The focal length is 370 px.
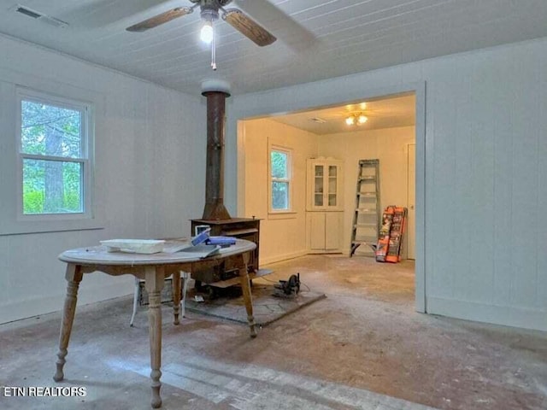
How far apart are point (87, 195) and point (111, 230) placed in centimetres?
44

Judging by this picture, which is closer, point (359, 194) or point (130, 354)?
point (130, 354)

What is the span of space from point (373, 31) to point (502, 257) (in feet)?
7.20

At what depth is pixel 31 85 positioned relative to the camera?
3244mm

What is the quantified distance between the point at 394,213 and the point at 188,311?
458 centimetres

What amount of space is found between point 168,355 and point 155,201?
2241 millimetres

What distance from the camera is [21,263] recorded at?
3.23m

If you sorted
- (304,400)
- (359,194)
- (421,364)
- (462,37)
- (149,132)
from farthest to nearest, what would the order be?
(359,194) > (149,132) > (462,37) > (421,364) > (304,400)

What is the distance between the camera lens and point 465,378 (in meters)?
2.20

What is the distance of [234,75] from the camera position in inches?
157

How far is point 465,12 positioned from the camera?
262 cm

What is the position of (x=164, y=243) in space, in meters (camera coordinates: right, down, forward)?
(-0.72, 0.26, 2.45)

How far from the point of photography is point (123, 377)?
2189mm

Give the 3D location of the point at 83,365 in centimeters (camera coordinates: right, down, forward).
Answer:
(-120, 101, 234)

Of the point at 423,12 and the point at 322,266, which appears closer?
the point at 423,12

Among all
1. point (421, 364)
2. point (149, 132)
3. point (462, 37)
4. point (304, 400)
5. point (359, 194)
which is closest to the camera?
point (304, 400)

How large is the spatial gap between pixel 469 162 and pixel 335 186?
414 centimetres

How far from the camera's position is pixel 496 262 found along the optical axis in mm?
3227

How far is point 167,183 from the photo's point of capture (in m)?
4.48

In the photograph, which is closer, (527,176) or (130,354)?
(130,354)

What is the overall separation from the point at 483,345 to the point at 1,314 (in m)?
3.80

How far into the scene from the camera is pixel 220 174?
163 inches

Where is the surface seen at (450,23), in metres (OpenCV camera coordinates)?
(1.33, -1.36, 2.79)
